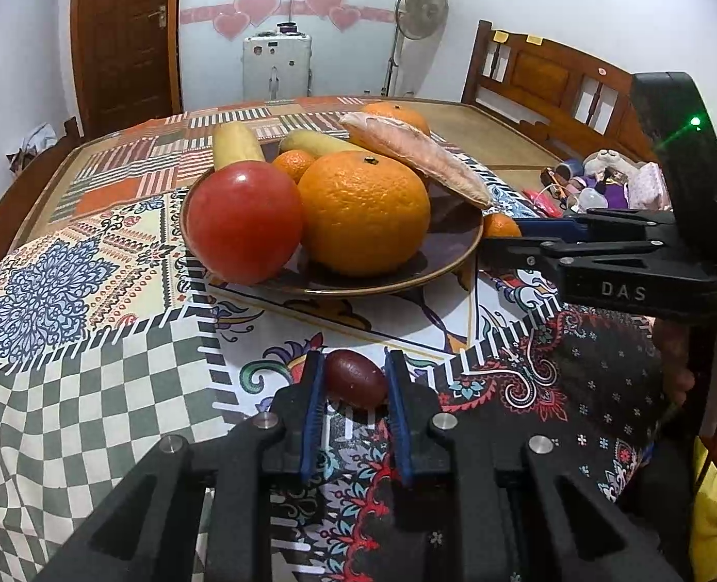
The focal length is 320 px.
Seen from the camera, which is farther off, the surface at 580,149 or the tomato at 246,224?
Answer: surface at 580,149
Let me know the depth of the surface at 129,209. (in inches) Number only.
Answer: 8.3
depth of the small dark red fruit at 357,379
(in inches) Number only.
Answer: 4.6
distance camera the brown plate at 408,283
(in inches) Number only.
Answer: 5.4
How do the surface at 234,279 and the surface at 482,234 compare, which is closer to the camera?
Answer: surface at 234,279
From where this photo was taken, how far away is the surface at 570,156? (in inches) Number only.
Answer: 40.6
